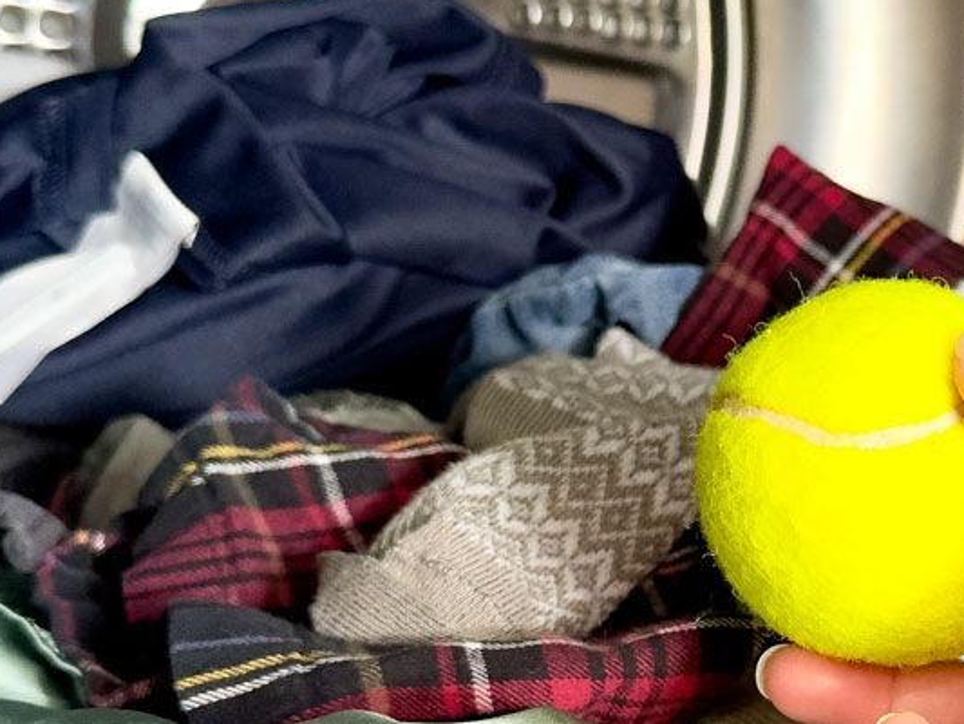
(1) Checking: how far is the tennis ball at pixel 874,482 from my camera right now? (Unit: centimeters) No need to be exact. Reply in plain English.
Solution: The distance between the lens and the tennis ball at pixel 874,482 is 53 centimeters.
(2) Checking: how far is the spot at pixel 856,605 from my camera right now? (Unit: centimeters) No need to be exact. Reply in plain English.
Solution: The distance between the lens and the spot at pixel 856,605 is 54 centimeters.
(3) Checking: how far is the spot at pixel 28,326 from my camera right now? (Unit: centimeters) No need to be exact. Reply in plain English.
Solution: The distance between the lens and the spot at pixel 28,326 is 66 centimeters.
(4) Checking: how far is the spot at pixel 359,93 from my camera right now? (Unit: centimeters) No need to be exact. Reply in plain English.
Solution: The distance between the lens and the spot at pixel 359,93 is 74 centimeters.
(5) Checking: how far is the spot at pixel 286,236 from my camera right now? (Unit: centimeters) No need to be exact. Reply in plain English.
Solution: The distance between the lens and the spot at pixel 286,236 is 69 centimeters.
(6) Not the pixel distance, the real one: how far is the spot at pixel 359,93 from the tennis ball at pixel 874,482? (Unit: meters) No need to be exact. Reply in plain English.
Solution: The Euclidean distance from the spot at pixel 359,93 to the tennis ball at pixel 874,482 measures 0.27 meters.
